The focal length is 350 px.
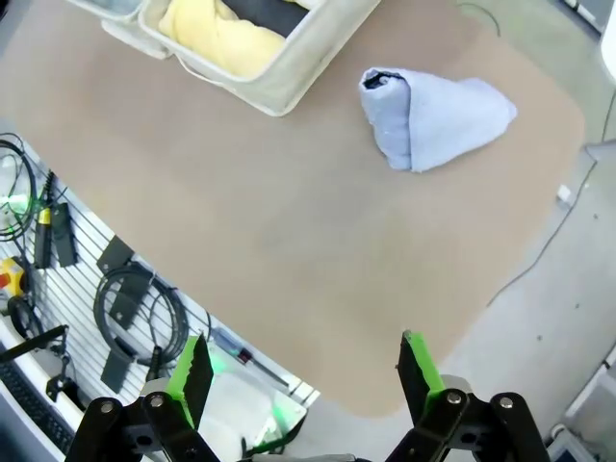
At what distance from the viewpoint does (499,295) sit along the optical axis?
1307 millimetres

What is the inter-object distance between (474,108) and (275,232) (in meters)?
0.304

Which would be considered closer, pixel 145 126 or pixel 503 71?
pixel 503 71

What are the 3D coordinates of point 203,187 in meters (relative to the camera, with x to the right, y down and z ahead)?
(-0.153, -0.075, 0.490)

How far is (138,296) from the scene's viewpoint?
668 mm

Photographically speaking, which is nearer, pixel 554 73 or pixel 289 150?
pixel 289 150

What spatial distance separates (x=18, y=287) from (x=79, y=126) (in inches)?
20.45

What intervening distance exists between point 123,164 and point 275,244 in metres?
0.290

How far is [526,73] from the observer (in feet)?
1.341

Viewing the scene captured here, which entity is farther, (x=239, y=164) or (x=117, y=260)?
(x=117, y=260)

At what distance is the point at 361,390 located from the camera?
0.485 metres

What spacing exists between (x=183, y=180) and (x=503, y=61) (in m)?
0.515

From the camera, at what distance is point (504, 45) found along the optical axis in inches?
16.08

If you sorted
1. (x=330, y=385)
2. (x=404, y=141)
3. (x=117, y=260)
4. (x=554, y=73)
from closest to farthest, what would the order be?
(x=404, y=141), (x=330, y=385), (x=117, y=260), (x=554, y=73)

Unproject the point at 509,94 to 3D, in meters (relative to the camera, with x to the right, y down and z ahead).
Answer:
(0.292, -0.209, 0.417)

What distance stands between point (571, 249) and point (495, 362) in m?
0.611

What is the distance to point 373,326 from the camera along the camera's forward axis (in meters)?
0.475

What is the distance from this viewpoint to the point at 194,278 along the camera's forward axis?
50.4cm

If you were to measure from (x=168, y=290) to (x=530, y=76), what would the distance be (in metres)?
0.755

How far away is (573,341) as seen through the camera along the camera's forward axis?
4.135 ft

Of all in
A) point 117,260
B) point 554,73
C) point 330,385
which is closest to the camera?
point 330,385

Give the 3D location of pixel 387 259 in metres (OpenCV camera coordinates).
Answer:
(0.107, 0.028, 0.464)

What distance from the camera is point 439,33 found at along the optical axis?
42.3 centimetres
